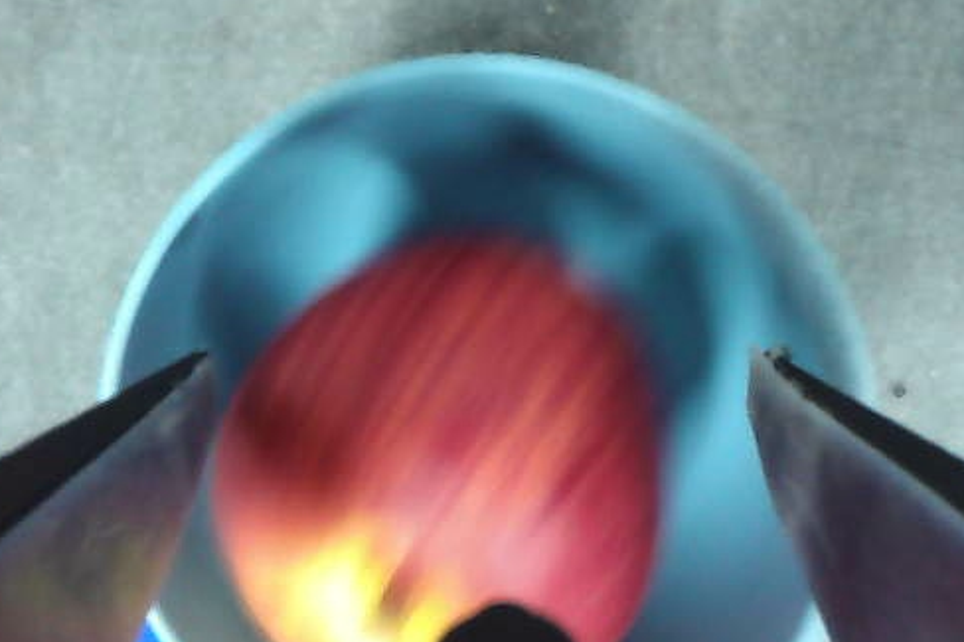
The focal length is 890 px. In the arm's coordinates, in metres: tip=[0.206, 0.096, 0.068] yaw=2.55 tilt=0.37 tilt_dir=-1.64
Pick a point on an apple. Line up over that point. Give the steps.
Apple: at (435, 455)
Going straight down, the gripper lands at: (490, 374)
Gap right in the picture ≈ -0.007 m
Gap up in the picture ≈ -0.012 m
Picture right, in the arm's axes = (cos(yaw), sin(yaw)) = (cos(2.55), sin(2.55)) = (-0.830, 0.558)
Picture up, in the arm's axes = (-sin(yaw), cos(yaw)) = (-0.558, -0.830)
Move = gap right × picture right + gap up × picture up = -0.007 × (-0.830, 0.558) + (-0.012) × (-0.558, -0.830) = (0.013, 0.006) m
New position = tip + move = (0.206, 0.096) + (0.013, 0.006) = (0.219, 0.102) m
Distance to move = √(0.013² + 0.006²) = 0.014 m
Lined up before the move (within 0.02 m)? 0.014 < 0.02, so yes
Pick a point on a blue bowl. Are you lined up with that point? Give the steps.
Blue bowl: at (743, 263)
Going straight down, the gripper lands at: (490, 374)
Gap right in the picture ≈ 0.040 m
Gap up in the picture ≈ 0.014 m
Picture right, in the arm's axes = (cos(yaw), sin(yaw)) = (cos(2.55), sin(2.55)) = (-0.830, 0.558)
Picture up, in the arm's axes = (-sin(yaw), cos(yaw)) = (-0.558, -0.830)
Move = gap right × picture right + gap up × picture up = 0.040 × (-0.830, 0.558) + 0.014 × (-0.558, -0.830) = (-0.041, 0.011) m
New position = tip + move = (0.206, 0.096) + (-0.041, 0.011) = (0.165, 0.107) m
Distance to move = √((-0.041)² + 0.011²) = 0.042 m
Lined up (within 0.02 m)? 0.042 ≥ 0.02, so no
